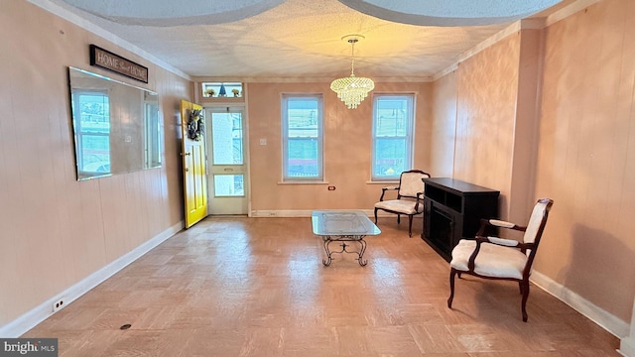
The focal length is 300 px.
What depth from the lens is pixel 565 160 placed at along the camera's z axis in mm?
2457

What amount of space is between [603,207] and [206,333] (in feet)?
9.51

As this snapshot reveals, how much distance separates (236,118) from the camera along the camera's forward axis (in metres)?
5.22

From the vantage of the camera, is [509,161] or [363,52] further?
[363,52]

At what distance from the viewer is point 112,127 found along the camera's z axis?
292cm

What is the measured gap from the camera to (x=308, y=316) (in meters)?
2.26

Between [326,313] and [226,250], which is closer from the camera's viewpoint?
[326,313]

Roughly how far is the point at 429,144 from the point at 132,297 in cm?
461

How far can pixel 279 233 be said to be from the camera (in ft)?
14.2

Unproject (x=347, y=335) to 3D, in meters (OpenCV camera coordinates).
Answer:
(0.20, 1.06, 2.04)

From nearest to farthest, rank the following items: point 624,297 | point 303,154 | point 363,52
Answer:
point 624,297
point 363,52
point 303,154

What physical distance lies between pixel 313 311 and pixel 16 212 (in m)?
2.16

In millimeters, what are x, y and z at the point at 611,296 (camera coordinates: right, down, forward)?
(2019, 807, 2076)

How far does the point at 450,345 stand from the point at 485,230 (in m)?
1.48

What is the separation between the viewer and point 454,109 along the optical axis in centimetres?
414

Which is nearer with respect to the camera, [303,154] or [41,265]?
[41,265]

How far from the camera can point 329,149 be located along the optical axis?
16.9ft

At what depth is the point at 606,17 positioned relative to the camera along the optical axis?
2100 millimetres

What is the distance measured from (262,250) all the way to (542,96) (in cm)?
325

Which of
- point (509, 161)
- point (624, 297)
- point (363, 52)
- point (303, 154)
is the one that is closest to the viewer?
point (624, 297)

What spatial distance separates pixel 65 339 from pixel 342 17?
10.3 feet

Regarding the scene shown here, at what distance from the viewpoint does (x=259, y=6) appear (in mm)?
1056

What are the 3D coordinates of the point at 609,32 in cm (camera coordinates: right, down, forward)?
(200, -100, 207)
